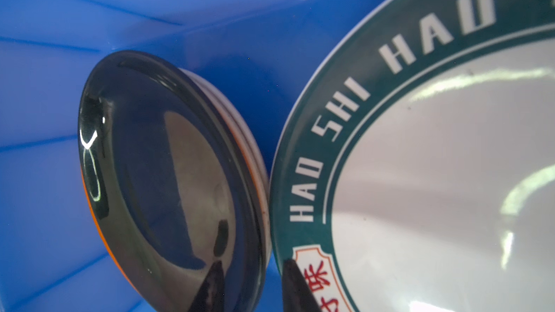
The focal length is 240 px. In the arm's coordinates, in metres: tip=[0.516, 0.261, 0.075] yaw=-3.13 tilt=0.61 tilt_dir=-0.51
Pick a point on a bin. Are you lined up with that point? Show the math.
Bin: at (54, 5)
Where the gripper would land, going straight down: (265, 254)
Offset right in the picture ≈ -0.084 m
Offset up in the picture ≈ 0.101 m
Picture right, in the arm's axes = (cos(yaw), sin(yaw)) = (cos(-3.13), sin(-3.13)) = (-1.000, -0.012)
Picture up, in the arm's axes = (-sin(yaw), cos(yaw)) = (0.012, -1.000)
Move = offset right × picture right + offset up × picture up = -0.084 × (-1.000, -0.012) + 0.101 × (0.012, -1.000) = (0.085, -0.100) m
Goal = tip + move = (0.516, 0.261) + (0.085, -0.100) = (0.601, 0.161) m
Length of the move = √(0.085² + (-0.100)²) = 0.131 m
Lined up (within 0.02 m)? 0.131 ≥ 0.02, so no
